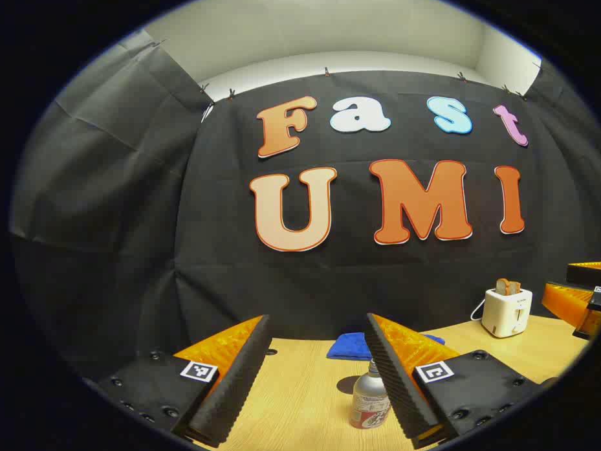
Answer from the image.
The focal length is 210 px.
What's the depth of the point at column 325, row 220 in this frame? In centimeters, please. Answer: Maybe 63.7 centimeters.
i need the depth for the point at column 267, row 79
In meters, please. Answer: Looks like 0.896 meters.
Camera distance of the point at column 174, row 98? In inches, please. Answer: About 27.9 inches.
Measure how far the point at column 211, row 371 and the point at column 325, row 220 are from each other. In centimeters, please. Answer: About 59.4 centimeters.
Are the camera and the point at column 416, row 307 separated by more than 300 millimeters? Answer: yes
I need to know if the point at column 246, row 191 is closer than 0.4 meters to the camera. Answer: no
